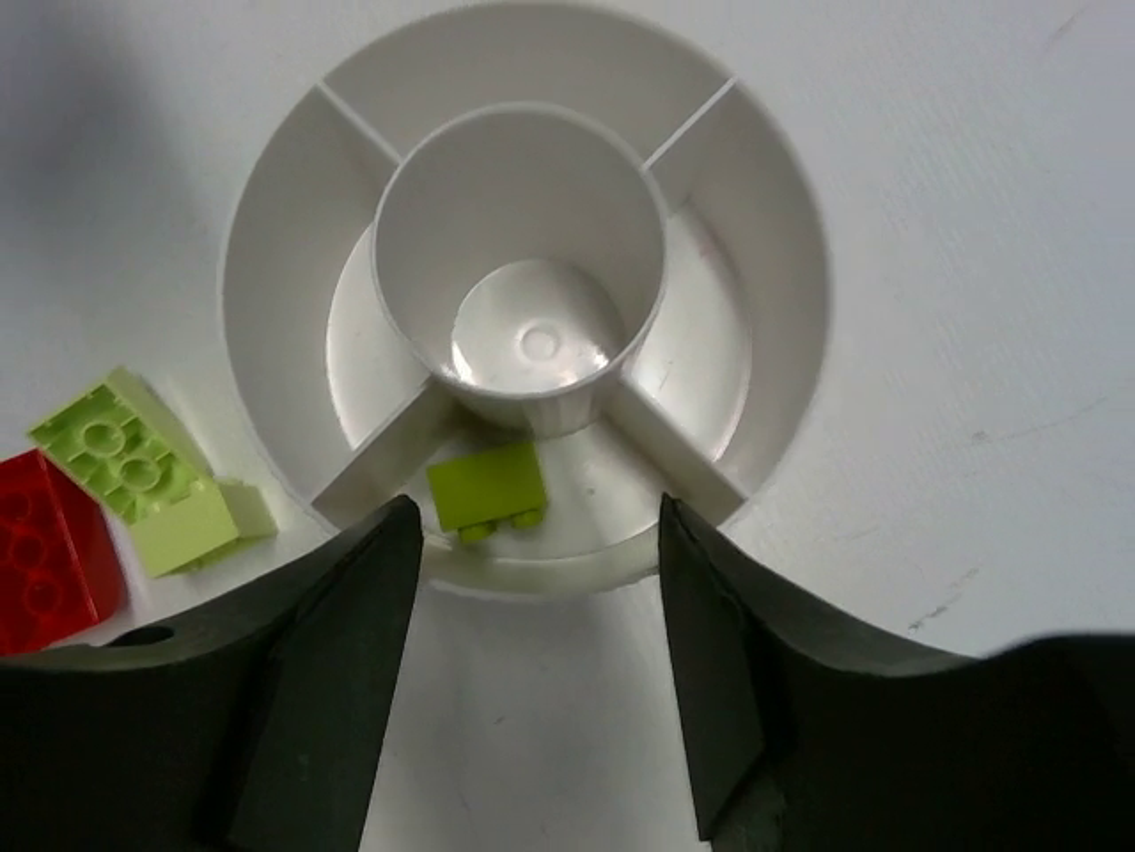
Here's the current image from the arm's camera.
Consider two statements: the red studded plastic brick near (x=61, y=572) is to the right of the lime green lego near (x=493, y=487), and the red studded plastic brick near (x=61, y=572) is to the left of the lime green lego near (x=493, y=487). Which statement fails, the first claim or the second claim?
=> The first claim.
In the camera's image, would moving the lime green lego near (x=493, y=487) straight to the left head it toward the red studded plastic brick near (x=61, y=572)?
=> Yes.
